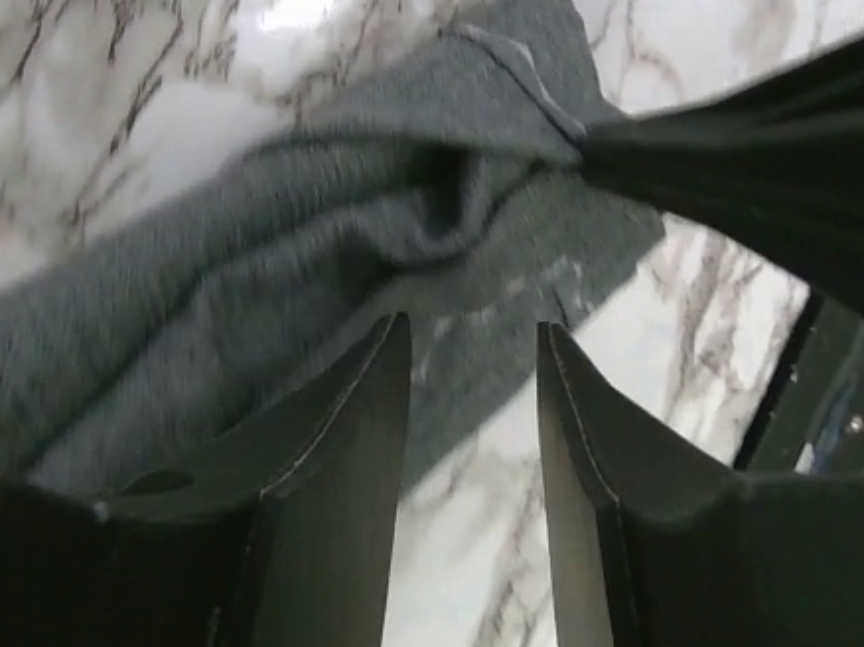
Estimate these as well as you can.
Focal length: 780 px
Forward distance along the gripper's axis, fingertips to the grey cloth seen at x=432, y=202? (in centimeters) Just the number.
3.3
